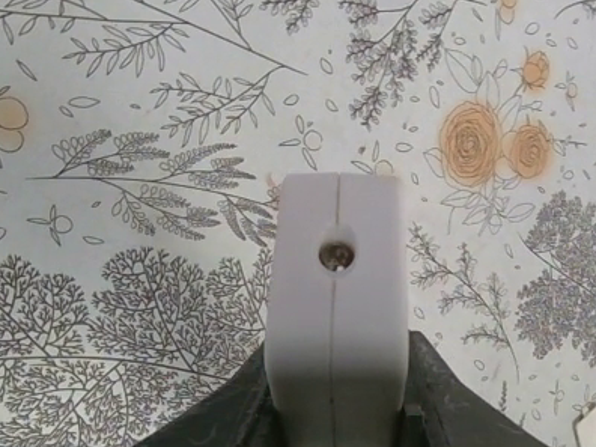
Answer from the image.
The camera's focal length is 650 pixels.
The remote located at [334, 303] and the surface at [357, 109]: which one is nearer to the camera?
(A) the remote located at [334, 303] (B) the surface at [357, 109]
A

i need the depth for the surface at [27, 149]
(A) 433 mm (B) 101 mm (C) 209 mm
C

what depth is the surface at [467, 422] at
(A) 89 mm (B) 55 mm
A

